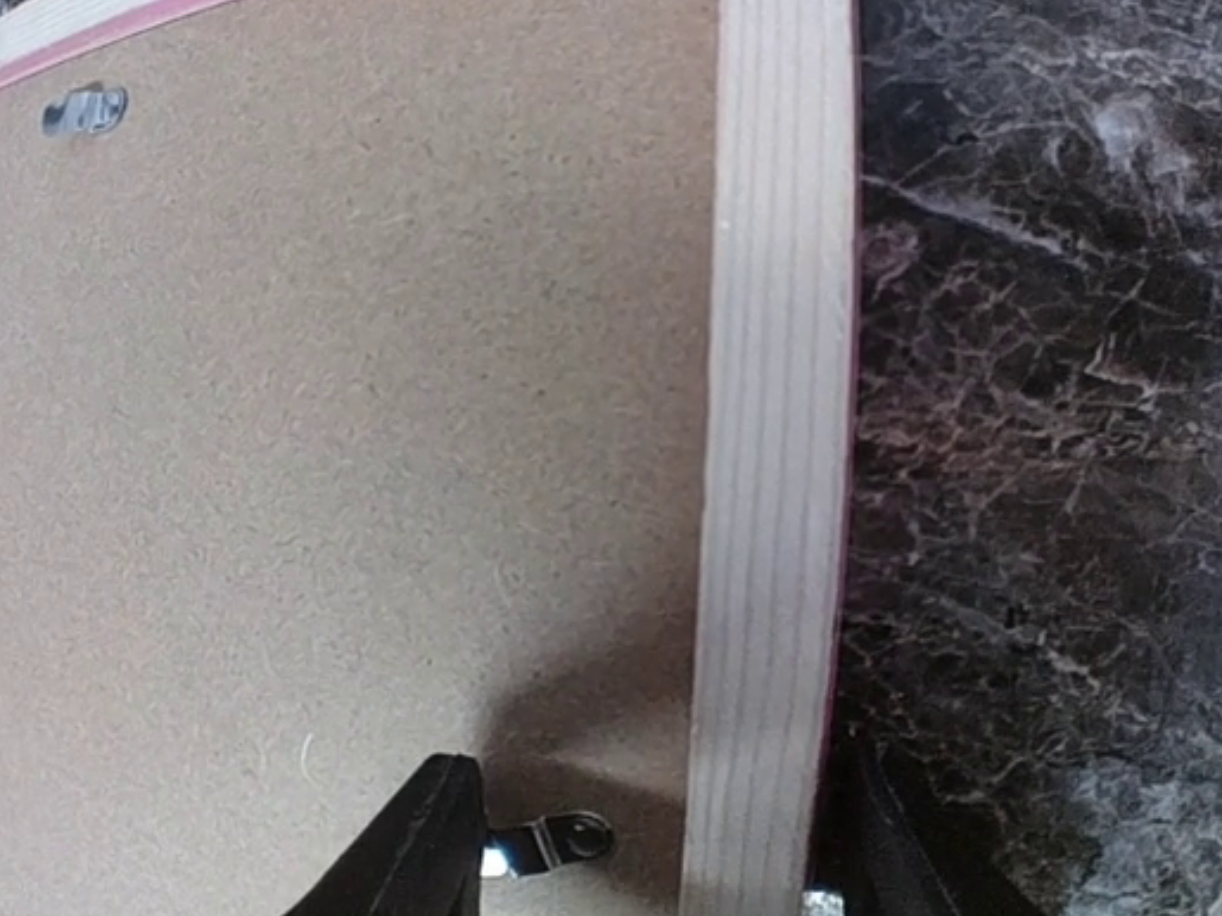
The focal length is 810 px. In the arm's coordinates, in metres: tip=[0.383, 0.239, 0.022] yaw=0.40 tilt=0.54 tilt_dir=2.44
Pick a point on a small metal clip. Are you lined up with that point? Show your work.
Small metal clip: pixel (546, 843)
Going straight down, the gripper lands at: (664, 792)
Error right in the image ≈ -0.014 m
Error up in the image ≈ -0.008 m
Image right, in the arm's axes = (cos(yaw), sin(yaw)) = (cos(0.40), sin(0.40)) = (0.921, 0.389)
Image up, in the arm's axes = (-sin(yaw), cos(yaw)) = (-0.389, 0.921)
Move = error right * image right + error up * image up = -0.014 * (0.921, 0.389) + (-0.008) * (-0.389, 0.921) = (-0.010, -0.013) m
Goal = tip + move = (0.383, 0.239) + (-0.010, -0.013) = (0.373, 0.226) m
Length of the move = sqrt((-0.010)^2 + (-0.013)^2) = 0.016 m
Lined up (within 0.02 m)? 0.016 < 0.02, so yes
